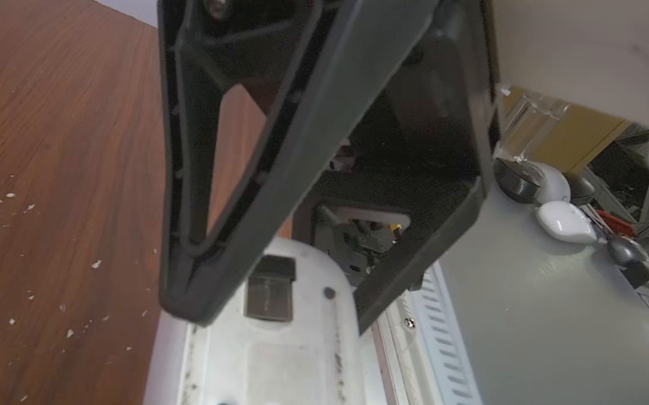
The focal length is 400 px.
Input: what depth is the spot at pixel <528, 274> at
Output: around 19.4 inches
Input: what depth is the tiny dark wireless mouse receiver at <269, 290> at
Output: around 4.3 inches
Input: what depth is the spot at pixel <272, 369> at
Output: around 3.6 inches
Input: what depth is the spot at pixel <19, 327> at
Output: around 7.4 inches
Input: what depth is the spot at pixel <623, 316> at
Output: around 20.2 inches
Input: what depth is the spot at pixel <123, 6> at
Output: around 22.3 inches
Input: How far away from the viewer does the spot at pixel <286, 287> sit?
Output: around 4.4 inches
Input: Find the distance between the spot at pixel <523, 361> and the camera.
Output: around 14.6 inches
